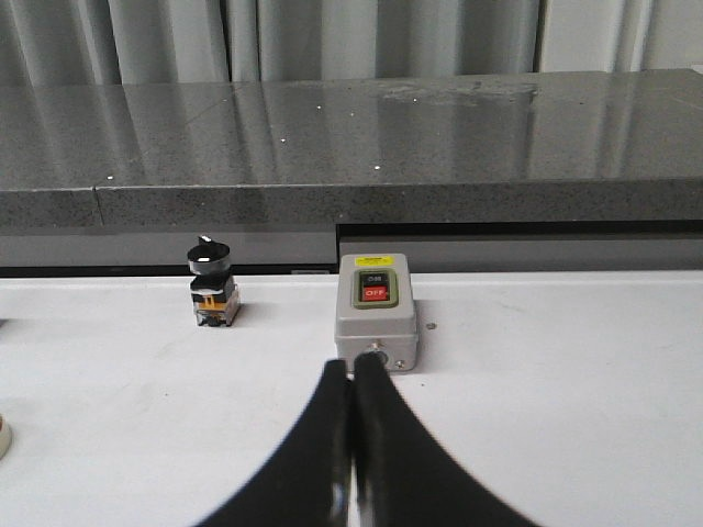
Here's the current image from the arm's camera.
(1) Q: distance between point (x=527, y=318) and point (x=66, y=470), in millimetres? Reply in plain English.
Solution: A straight line from point (x=527, y=318) to point (x=66, y=470) would be 352 mm long.
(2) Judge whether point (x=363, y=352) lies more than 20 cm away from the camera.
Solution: Yes.
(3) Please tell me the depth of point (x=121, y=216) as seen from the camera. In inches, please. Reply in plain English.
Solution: The distance between the lens and point (x=121, y=216) is 20.2 in.
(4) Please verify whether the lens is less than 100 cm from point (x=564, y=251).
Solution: Yes.
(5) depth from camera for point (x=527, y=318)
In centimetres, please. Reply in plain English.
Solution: The camera is separated from point (x=527, y=318) by 45.5 cm.
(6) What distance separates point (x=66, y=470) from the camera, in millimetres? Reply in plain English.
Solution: The camera sees point (x=66, y=470) at a depth of 329 mm.
